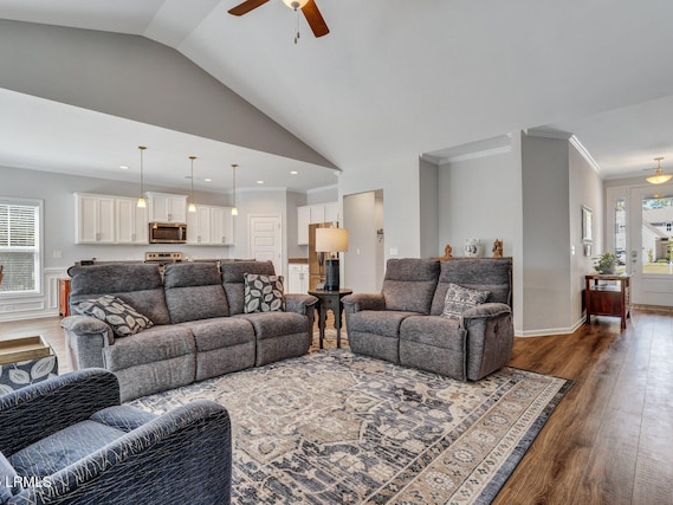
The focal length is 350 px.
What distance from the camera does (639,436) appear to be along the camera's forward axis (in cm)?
208

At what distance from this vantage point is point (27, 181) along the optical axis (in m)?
5.92

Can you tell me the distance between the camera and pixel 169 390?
280cm

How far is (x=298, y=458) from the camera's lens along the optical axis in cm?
187

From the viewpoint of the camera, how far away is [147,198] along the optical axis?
702 centimetres

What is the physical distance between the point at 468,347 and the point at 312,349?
67.5 inches

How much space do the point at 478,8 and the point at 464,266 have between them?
7.64ft

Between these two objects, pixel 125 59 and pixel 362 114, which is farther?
pixel 362 114

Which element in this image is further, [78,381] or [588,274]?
[588,274]

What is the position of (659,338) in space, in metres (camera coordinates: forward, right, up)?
(4.30, 3.95, -1.06)

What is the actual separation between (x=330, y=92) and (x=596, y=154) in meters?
4.38

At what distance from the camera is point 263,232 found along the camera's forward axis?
313 inches

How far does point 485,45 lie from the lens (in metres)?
3.35

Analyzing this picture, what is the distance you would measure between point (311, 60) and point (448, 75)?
5.06 feet

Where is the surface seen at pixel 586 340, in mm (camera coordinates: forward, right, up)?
(4267, 3029, -1062)

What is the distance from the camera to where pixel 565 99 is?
3.72m

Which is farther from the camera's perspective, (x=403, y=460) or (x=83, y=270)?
(x=83, y=270)

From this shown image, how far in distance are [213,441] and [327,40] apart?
3899mm

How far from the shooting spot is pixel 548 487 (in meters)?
1.65

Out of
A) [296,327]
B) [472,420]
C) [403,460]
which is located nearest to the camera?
[403,460]

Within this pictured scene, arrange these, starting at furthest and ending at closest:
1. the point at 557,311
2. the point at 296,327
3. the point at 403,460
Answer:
the point at 557,311 → the point at 296,327 → the point at 403,460

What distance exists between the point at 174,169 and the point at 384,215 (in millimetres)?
3783

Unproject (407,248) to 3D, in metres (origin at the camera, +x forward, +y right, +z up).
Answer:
(5.49, 1.11, 0.06)
